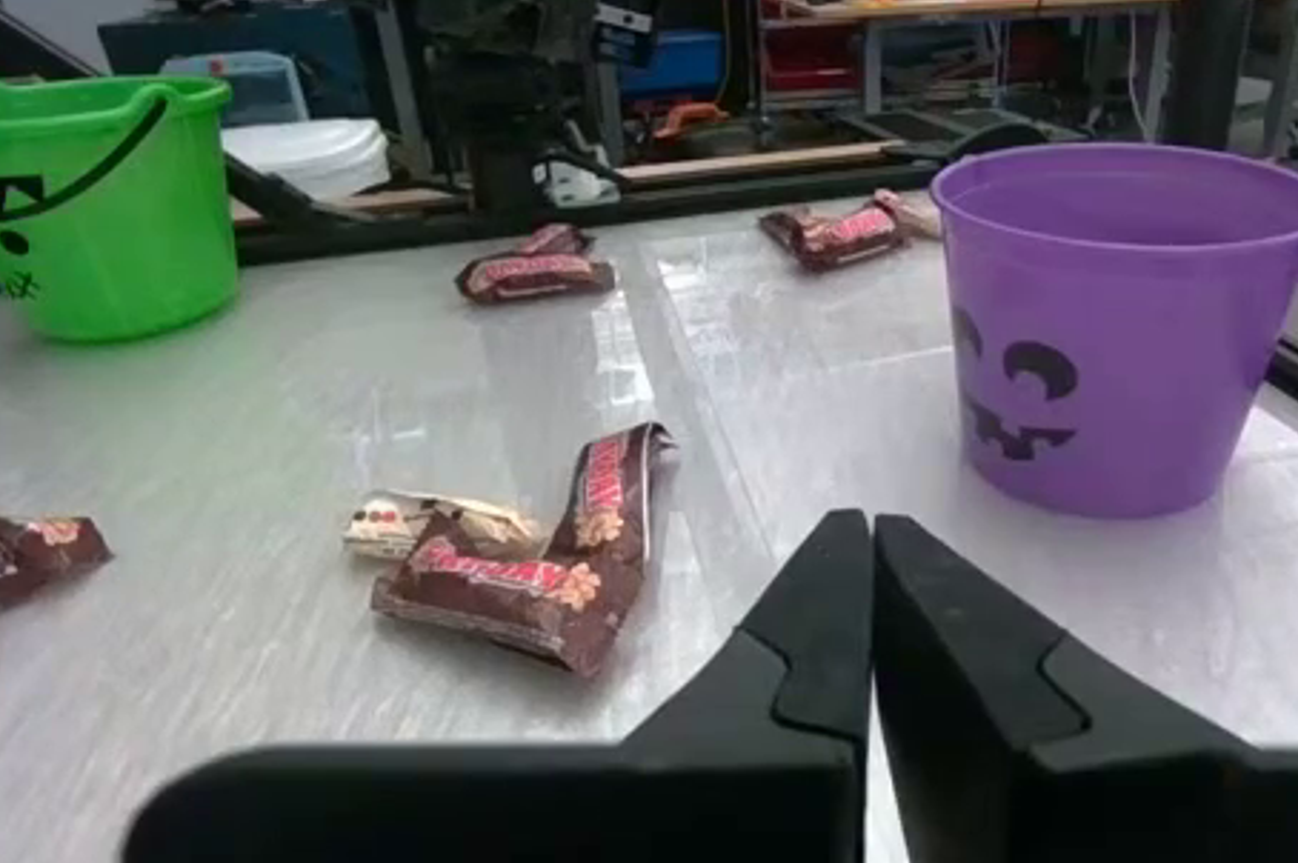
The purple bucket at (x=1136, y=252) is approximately 11 centimeters in width.
